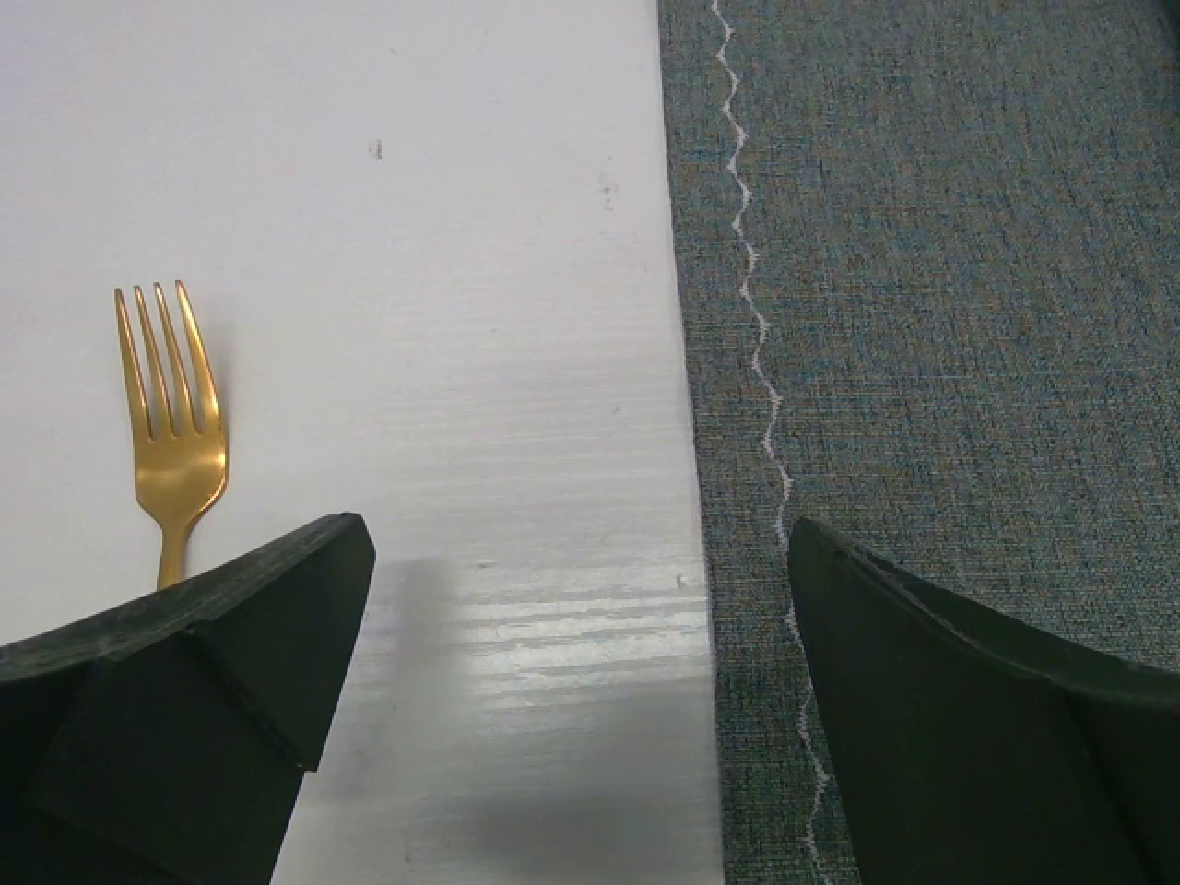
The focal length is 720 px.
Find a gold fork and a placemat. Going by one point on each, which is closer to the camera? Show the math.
Gold fork: pixel (177, 441), depth ≈ 18.8 cm
Placemat: pixel (928, 188), depth ≈ 21.4 cm
Depths: 18.8 < 21.4
Closer: gold fork
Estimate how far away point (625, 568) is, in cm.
17.9
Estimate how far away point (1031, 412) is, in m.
0.189
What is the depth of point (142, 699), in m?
0.079
